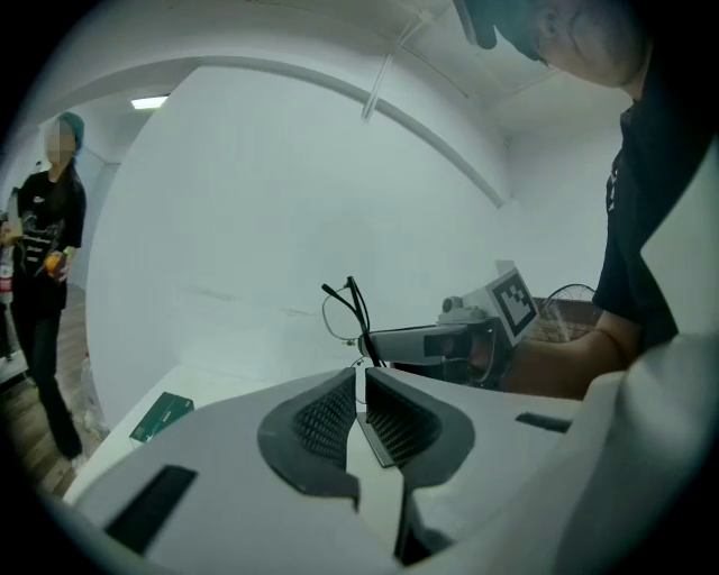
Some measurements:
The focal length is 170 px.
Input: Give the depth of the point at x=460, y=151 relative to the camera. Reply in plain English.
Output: The point at x=460, y=151 appears at a camera distance of 0.843m.
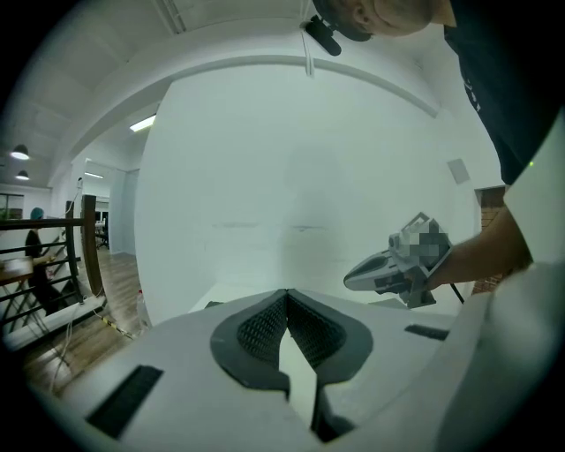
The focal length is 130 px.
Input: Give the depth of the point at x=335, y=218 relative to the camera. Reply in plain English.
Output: The point at x=335, y=218 appears at a camera distance of 0.597m.
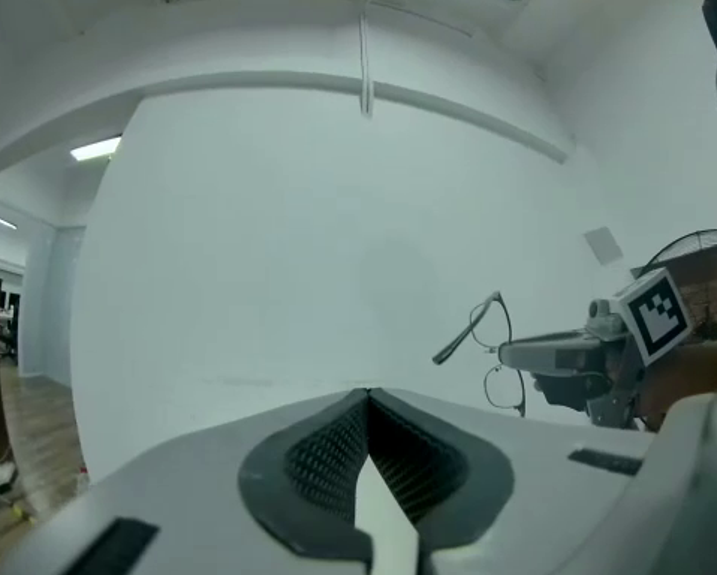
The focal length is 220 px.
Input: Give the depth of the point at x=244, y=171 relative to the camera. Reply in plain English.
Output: The point at x=244, y=171 appears at a camera distance of 0.650m.
